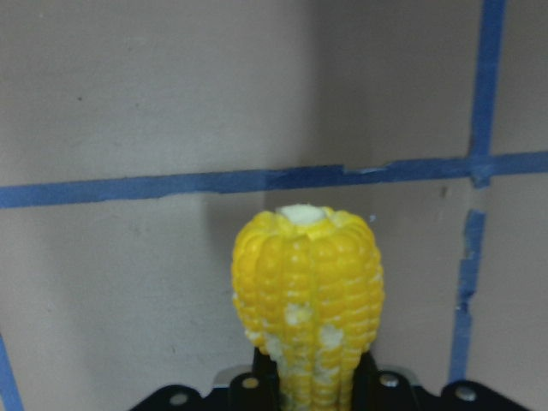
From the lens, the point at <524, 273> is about 210 mm away.
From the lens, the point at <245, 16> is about 166 mm away.
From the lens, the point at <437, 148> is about 187 mm away.
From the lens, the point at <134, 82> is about 172 mm away.
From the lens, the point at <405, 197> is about 194 mm away.
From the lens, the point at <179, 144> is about 182 mm away.
